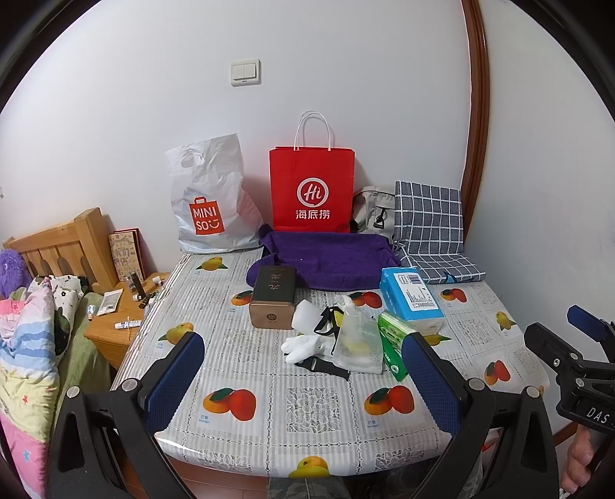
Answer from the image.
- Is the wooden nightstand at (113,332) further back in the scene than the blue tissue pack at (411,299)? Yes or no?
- Yes.
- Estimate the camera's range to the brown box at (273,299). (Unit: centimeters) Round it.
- Maybe 41 cm.
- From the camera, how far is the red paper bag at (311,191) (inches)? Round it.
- It's roughly 25 in from the lens.
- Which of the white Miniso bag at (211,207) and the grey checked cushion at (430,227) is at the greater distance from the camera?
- The grey checked cushion is farther.
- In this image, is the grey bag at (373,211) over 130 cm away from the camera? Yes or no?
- No.
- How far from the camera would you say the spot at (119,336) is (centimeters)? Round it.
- Depth: 57 cm.
